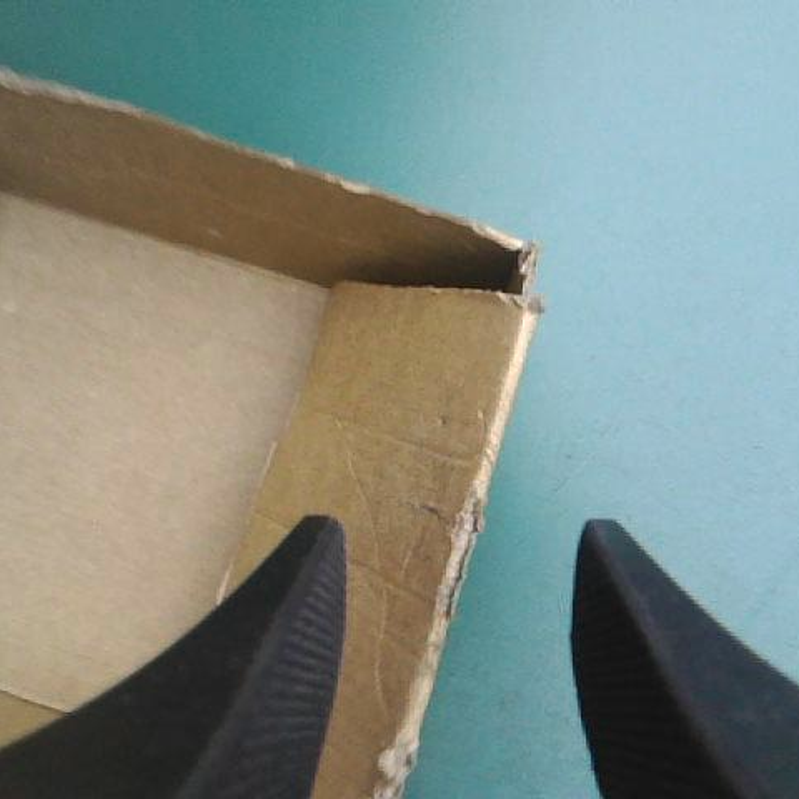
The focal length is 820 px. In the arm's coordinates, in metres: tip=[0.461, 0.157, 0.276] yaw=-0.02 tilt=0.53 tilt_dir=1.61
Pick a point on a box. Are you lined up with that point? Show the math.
Box: pixel (193, 342)
Spot straight below the gripper: (468, 528)
Gap right in the image ≈ -0.101 m
Gap up in the image ≈ 0.067 m
Image right, in the arm's axes = (cos(yaw), sin(yaw)) = (cos(-0.02), sin(-0.02)) = (1.000, -0.020)
Image up, in the arm's axes = (-sin(yaw), cos(yaw)) = (0.020, 1.000)
Move = gap right * image right + gap up * image up = -0.101 * (1.000, -0.020) + 0.067 * (0.020, 1.000) = (-0.100, 0.069) m
Goal = tip + move = (0.461, 0.157) + (-0.100, 0.069) = (0.361, 0.226) m
Length of the move = sqrt((-0.100)^2 + 0.069^2) = 0.121 m
Lined up (within 0.02 m)? 0.121 >= 0.02, so no
